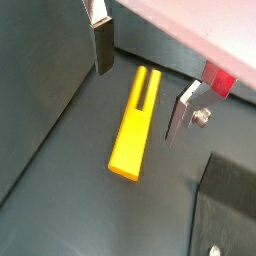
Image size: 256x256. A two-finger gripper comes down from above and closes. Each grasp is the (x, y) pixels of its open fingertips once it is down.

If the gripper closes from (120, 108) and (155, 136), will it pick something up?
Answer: Yes

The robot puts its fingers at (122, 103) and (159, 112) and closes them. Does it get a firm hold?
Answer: Yes

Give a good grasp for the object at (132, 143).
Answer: [[119, 110], [157, 124]]

